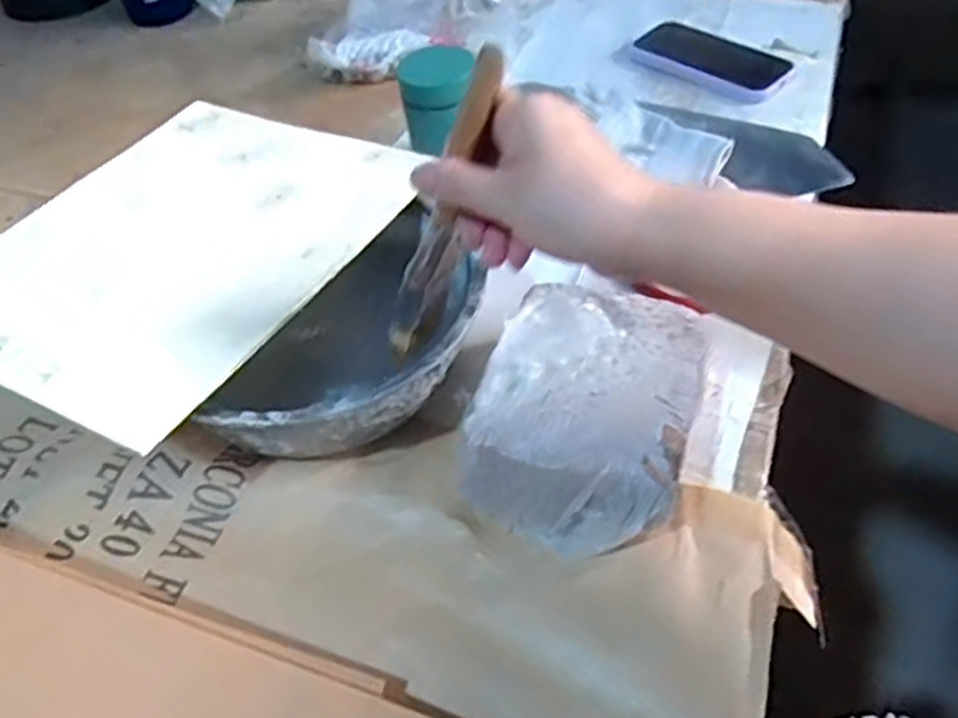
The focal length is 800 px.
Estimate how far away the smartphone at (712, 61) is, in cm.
77.2
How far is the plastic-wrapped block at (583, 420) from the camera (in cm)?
45.0
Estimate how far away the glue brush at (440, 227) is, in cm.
39.8
